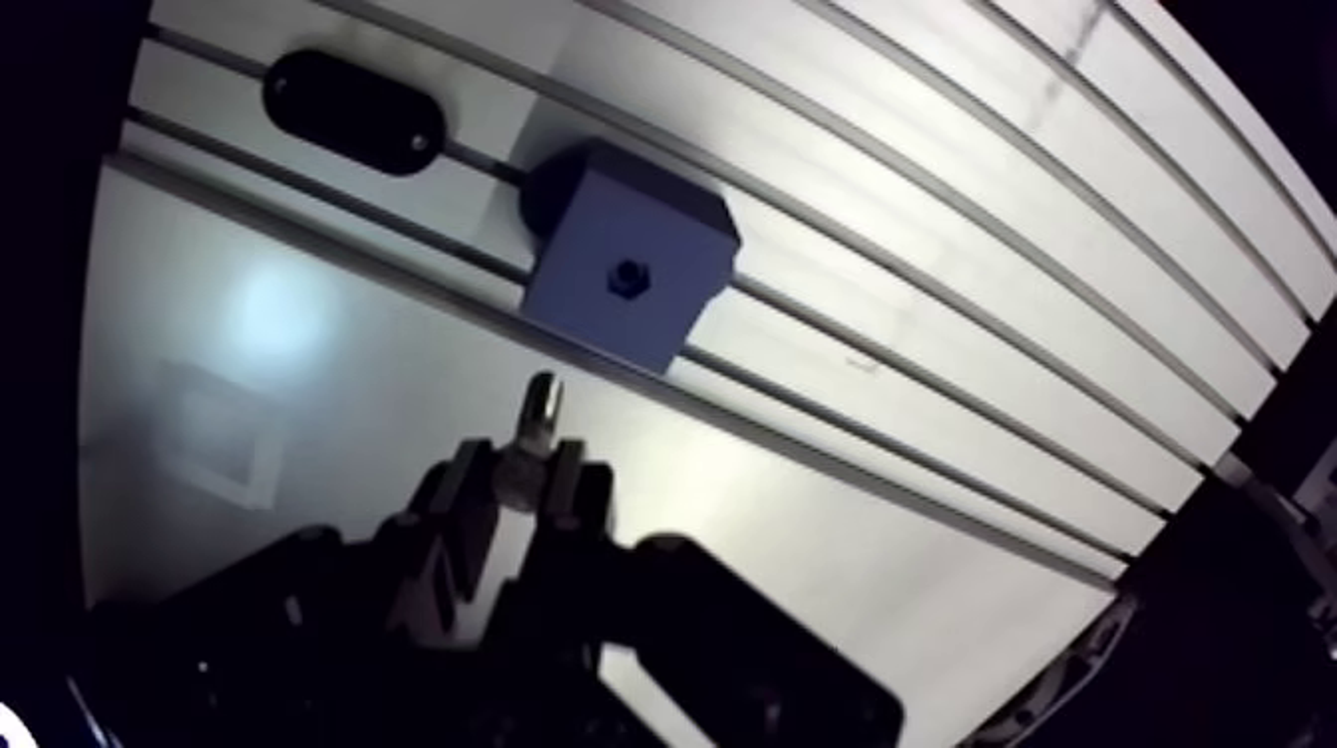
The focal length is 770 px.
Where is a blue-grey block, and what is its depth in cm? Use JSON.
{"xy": [637, 249], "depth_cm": 32.5}
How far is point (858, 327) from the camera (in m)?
0.425
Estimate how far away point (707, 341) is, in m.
0.427
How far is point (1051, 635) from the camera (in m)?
0.562
